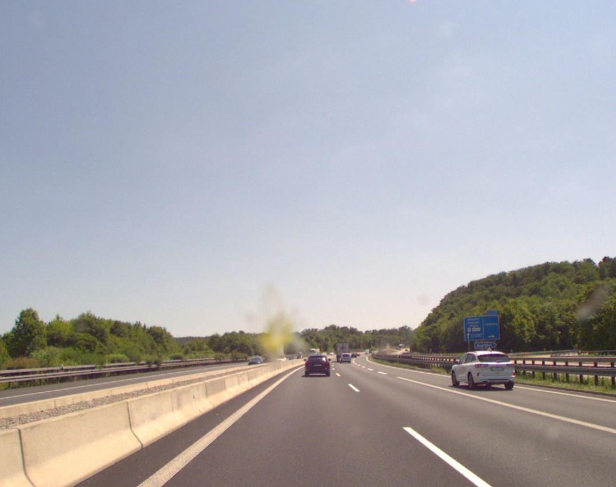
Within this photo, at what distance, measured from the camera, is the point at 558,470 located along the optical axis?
6884 millimetres

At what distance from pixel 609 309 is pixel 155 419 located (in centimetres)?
6045

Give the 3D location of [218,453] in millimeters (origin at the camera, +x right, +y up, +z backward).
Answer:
(-1417, -3233, -8404)

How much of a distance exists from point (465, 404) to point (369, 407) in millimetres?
2956

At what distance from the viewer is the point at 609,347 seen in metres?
60.9

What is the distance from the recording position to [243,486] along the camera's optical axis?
6194 mm

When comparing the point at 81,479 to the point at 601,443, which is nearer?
the point at 81,479

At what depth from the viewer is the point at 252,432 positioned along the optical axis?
36.0ft

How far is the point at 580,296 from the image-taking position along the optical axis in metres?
70.2

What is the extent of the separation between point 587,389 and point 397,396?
27.3ft

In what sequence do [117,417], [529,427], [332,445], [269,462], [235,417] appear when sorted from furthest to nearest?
[235,417] → [529,427] → [332,445] → [117,417] → [269,462]

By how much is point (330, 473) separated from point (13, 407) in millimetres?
6711

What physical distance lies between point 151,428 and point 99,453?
8.22ft

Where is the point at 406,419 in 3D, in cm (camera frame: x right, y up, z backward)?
(232, -411, -1286)

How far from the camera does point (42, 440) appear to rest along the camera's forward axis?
6119 mm

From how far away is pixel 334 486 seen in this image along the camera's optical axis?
6.10 metres

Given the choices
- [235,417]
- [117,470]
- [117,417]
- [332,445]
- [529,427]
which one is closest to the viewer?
[117,470]

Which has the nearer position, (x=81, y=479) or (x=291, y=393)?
(x=81, y=479)

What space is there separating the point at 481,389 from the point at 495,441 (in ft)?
45.0

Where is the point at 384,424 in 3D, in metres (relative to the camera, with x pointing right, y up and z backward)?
(1.68, -3.93, -11.95)

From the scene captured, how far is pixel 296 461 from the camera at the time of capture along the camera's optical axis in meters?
7.65

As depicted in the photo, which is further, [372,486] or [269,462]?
[269,462]

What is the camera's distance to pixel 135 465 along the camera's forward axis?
757 cm
